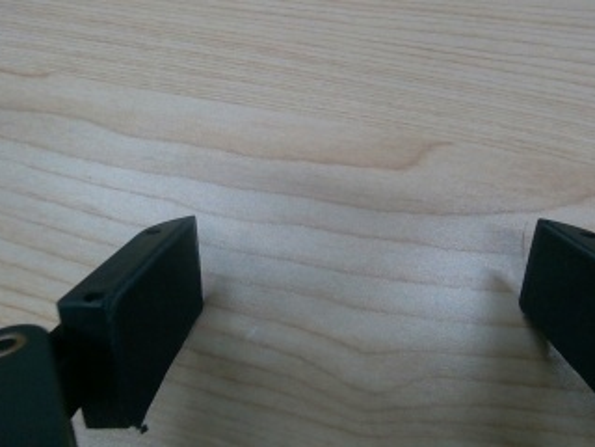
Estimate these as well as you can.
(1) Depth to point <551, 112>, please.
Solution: 12.3 cm
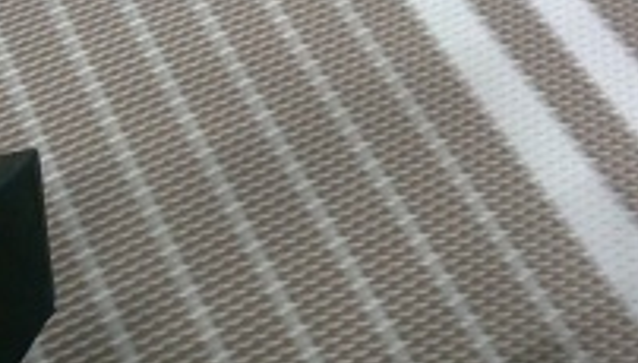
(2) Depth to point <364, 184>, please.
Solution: 12.4 cm
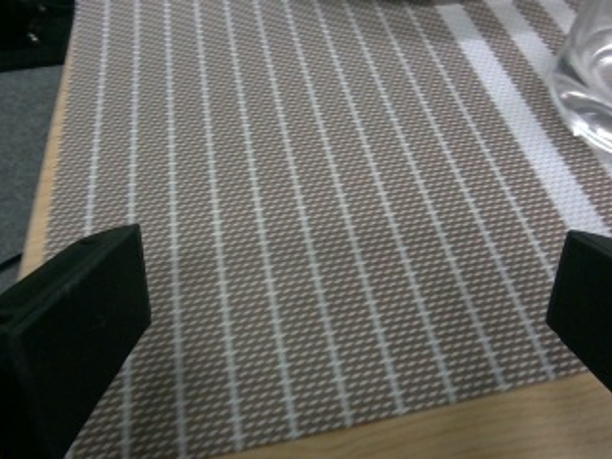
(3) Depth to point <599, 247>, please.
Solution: 7.6 cm
